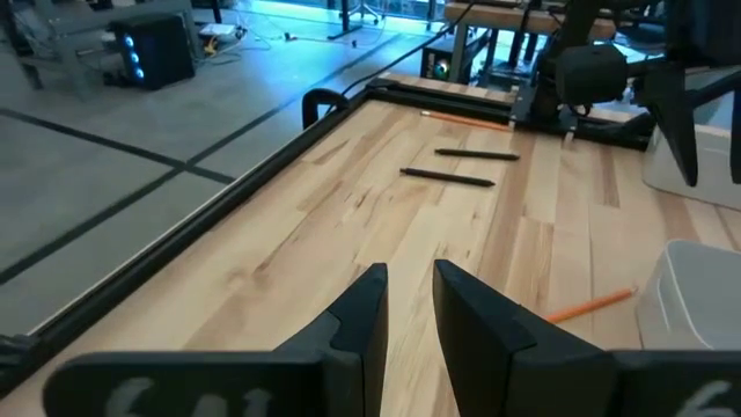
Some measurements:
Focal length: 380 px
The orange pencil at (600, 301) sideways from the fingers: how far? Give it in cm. Right: 22.9cm.
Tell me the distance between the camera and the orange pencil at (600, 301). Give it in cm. 39.5cm.
